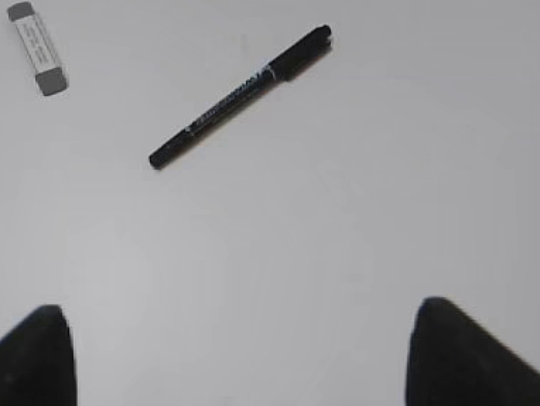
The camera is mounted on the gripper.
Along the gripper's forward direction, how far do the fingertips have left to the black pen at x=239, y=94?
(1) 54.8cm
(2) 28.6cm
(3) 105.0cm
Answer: (2)
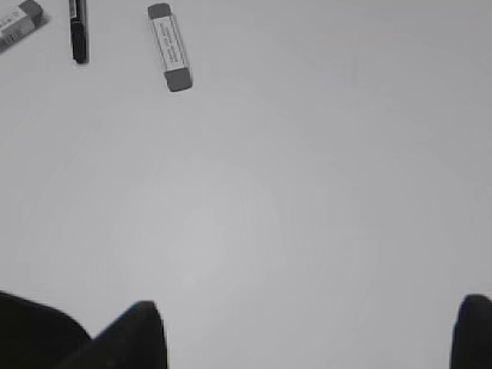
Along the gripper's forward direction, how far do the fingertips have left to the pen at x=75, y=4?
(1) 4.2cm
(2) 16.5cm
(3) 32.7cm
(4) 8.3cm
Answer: (3)
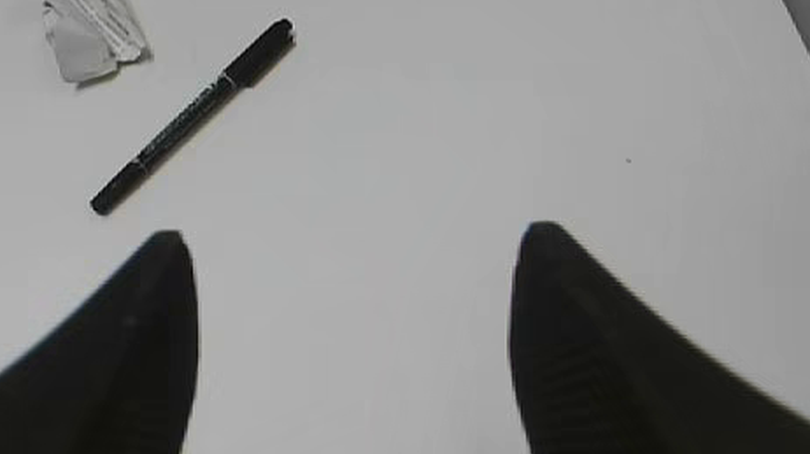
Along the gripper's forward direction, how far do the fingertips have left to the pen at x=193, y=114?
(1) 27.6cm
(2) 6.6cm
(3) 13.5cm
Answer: (1)
